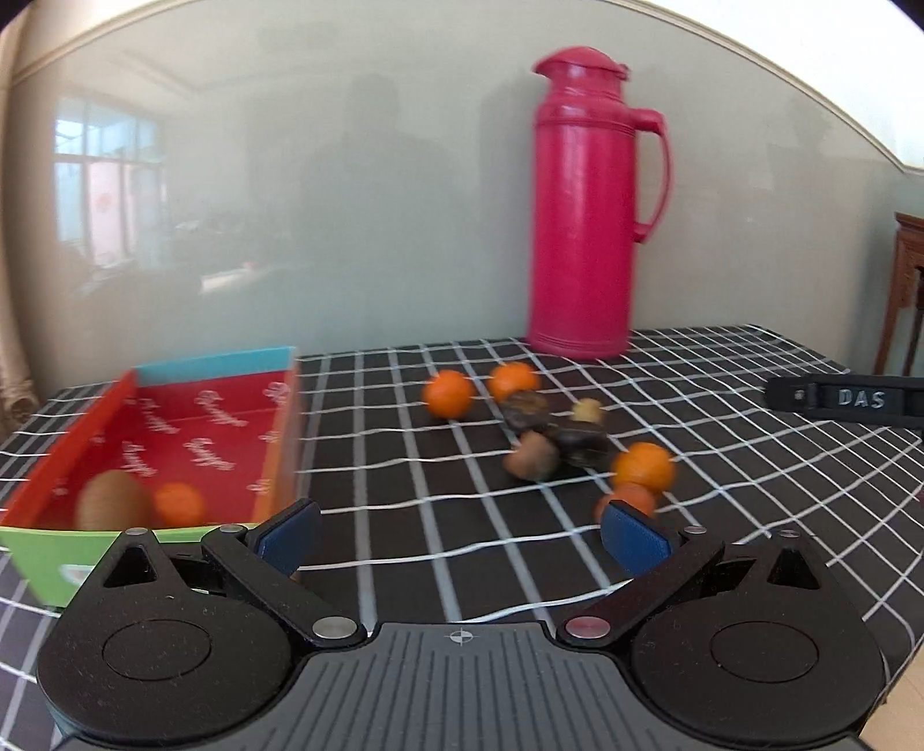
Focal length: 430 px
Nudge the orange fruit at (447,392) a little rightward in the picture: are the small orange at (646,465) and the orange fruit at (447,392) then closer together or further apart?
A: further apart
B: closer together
B
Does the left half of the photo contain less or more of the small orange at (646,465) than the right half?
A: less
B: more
A
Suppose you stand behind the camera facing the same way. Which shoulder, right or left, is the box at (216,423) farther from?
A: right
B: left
A
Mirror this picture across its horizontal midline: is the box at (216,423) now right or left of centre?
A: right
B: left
B
